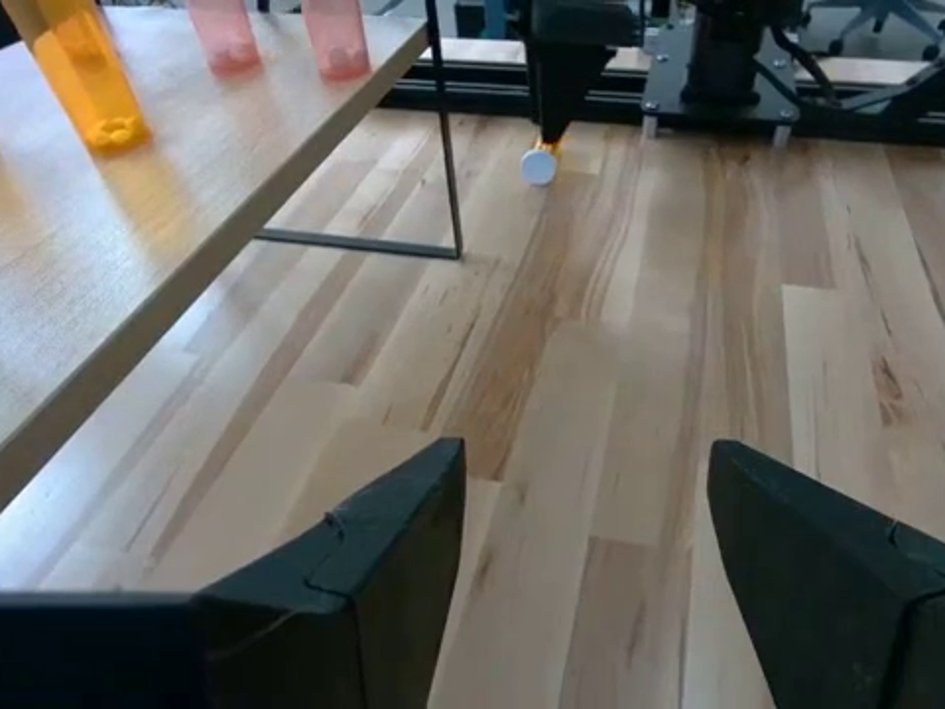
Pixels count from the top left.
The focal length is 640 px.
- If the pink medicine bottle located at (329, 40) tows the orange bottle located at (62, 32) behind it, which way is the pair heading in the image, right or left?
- right
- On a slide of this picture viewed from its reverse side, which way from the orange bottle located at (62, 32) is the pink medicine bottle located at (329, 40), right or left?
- left
